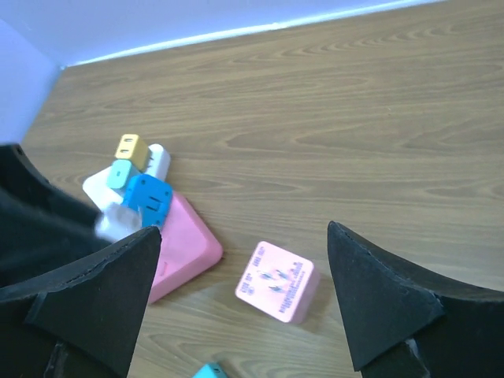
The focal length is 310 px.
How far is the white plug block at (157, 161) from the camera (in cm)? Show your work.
True span: about 3.2 cm
Edges: (148, 160), (169, 164)
Span in pixels = sqrt((169 - 148)^2 + (164 - 160)^2) = 21 px
Depth = focal length * true span / span in pixels = 310 * 3.2 / 21 = 47.2 cm
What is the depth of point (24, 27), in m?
0.726
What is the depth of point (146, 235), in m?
0.135
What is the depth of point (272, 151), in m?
0.429
